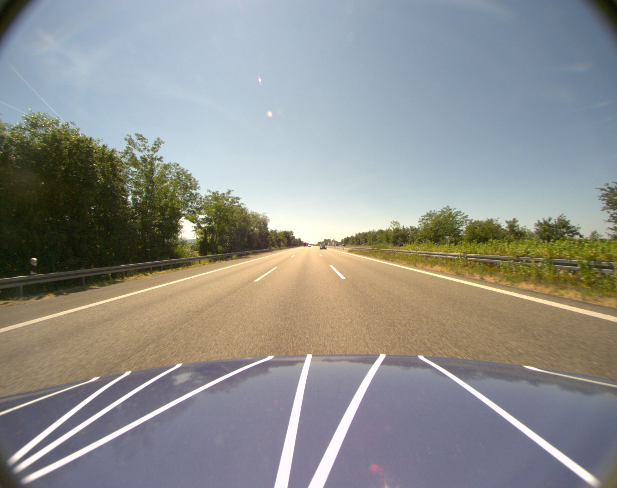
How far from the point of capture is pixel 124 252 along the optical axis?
15.8 metres

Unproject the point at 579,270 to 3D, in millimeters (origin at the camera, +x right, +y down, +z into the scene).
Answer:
(7576, 674, 6094)

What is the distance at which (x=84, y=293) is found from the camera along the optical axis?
8.71 meters

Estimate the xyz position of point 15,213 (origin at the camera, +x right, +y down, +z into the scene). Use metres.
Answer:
(-13.01, -1.45, 9.57)

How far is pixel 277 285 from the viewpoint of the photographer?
8851mm

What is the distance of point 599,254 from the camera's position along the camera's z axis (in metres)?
6.11

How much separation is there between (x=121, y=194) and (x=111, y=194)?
514mm

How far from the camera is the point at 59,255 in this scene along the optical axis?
38.2 ft

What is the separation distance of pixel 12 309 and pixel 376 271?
1373 centimetres

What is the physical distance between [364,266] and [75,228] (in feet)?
55.0

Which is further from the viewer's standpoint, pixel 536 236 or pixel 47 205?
pixel 536 236

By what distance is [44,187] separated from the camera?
10.1 m

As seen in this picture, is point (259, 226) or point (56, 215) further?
point (259, 226)

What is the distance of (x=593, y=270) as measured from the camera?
602 cm

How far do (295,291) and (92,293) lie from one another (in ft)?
26.9

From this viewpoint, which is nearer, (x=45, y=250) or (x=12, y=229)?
(x=12, y=229)

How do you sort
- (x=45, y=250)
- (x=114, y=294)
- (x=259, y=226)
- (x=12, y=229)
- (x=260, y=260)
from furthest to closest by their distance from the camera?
(x=259, y=226) → (x=260, y=260) → (x=45, y=250) → (x=12, y=229) → (x=114, y=294)

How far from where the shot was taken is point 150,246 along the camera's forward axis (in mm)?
17603

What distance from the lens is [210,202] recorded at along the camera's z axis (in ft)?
102

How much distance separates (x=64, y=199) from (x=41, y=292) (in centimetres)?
470

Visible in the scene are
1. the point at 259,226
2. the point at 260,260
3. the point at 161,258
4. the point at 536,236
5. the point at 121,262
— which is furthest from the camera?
the point at 259,226

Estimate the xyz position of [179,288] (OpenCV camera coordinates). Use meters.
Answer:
(-5.36, 1.74, 8.93)

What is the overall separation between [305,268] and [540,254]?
36.6 feet
